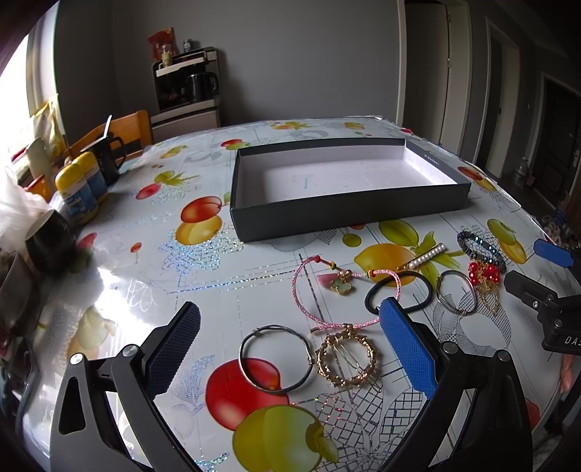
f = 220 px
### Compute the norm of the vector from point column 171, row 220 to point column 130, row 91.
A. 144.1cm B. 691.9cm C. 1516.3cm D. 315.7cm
A.

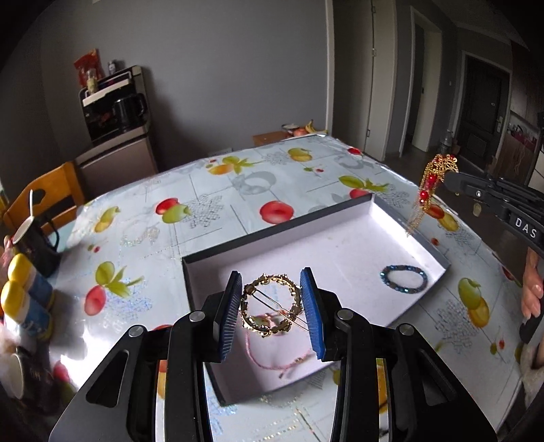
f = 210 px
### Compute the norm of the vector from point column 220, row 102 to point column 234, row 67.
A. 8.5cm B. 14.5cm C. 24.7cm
C.

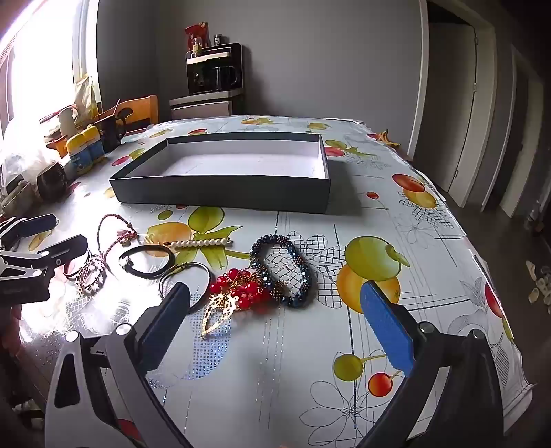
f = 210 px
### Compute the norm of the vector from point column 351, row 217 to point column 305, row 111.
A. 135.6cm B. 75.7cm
A.

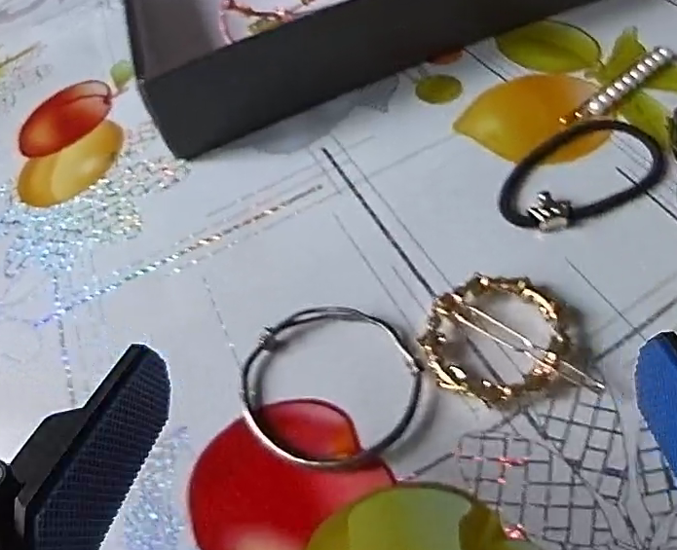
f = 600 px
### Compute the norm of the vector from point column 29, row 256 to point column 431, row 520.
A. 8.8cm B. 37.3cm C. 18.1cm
C.

